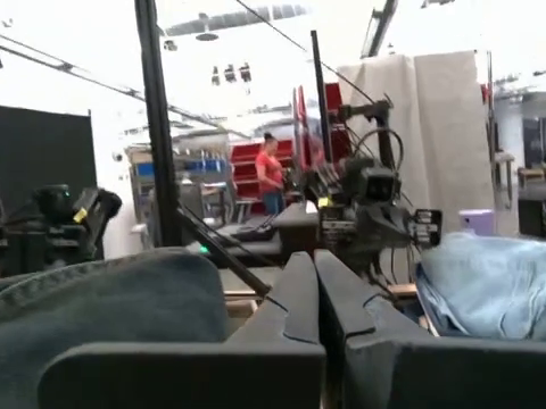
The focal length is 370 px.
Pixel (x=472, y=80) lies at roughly 7 feet from the camera.
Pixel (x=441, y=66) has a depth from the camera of 7 feet.
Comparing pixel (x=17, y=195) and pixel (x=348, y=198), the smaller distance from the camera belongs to pixel (x=348, y=198).
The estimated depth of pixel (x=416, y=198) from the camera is 7 feet.
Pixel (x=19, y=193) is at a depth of 8 feet.
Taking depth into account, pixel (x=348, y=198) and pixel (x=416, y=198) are 6 feet apart.
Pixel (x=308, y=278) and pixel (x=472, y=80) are 8 feet apart.
